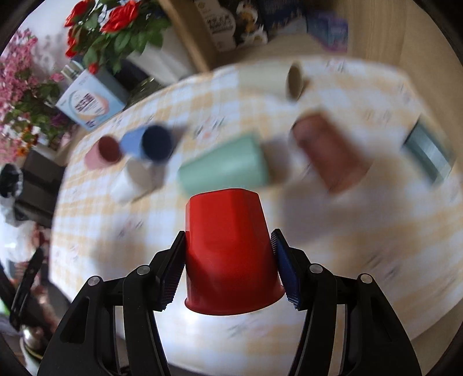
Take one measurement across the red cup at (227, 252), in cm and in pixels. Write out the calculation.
Physical span: about 5.0 cm
Edges: (185, 260), (271, 244)
Span in pixels = sqrt((271 - 185)^2 + (260 - 244)^2) = 87 px
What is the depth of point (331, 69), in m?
0.28
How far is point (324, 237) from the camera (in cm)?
18.7
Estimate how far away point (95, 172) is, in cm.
39.2
